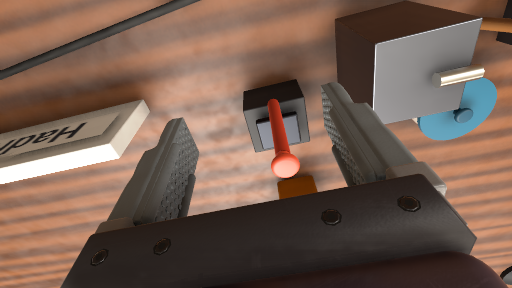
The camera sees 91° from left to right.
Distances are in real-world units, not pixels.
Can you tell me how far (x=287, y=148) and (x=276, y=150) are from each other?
12mm

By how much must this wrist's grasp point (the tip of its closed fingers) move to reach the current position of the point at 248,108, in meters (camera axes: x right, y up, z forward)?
(-0.010, 0.038, 0.211)

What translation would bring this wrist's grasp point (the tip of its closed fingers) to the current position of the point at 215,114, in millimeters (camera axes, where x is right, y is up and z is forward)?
(-71, 38, 290)

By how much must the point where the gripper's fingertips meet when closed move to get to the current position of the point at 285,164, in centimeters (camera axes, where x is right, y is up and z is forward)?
(2.9, -3.3, 8.7)

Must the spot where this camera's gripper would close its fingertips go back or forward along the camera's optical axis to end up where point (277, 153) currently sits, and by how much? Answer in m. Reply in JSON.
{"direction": "forward", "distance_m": 0.104}

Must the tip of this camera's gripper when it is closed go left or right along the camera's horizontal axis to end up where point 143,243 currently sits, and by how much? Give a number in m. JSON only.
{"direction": "left", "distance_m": 0.029}

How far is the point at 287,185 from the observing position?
0.521 m

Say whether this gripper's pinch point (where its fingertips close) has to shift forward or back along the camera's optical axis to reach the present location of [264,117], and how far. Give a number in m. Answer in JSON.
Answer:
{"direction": "forward", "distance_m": 0.217}

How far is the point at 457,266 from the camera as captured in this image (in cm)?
4.5

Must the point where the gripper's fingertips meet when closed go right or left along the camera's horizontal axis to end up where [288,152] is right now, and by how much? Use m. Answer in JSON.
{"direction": "right", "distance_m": 0.034}

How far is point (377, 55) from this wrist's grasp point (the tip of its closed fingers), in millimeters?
175

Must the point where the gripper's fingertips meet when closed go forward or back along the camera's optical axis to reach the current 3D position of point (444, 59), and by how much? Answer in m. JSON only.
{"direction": "forward", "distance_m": 0.104}

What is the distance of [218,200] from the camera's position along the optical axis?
57.1 cm

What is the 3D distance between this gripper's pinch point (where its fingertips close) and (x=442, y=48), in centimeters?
22.6

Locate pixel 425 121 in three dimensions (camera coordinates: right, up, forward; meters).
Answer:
(0.264, 0.035, 0.391)

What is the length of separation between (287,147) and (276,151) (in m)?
0.012

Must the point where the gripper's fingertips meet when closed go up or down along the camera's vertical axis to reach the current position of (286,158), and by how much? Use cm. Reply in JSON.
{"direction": "down", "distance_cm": 2.7}

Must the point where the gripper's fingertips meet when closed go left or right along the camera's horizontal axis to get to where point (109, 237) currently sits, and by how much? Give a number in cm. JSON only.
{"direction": "left", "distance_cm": 4.1}

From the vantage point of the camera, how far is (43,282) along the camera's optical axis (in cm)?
75.3

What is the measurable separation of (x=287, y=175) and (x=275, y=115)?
0.309 ft
